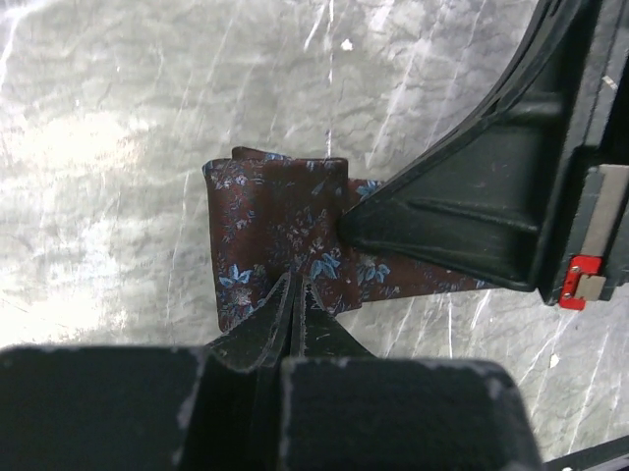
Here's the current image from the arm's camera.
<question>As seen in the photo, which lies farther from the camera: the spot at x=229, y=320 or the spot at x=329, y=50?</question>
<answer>The spot at x=329, y=50.</answer>
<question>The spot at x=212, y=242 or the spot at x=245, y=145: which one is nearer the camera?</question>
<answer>The spot at x=212, y=242.</answer>
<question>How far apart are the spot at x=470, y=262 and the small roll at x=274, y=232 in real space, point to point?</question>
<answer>0.078 m.</answer>
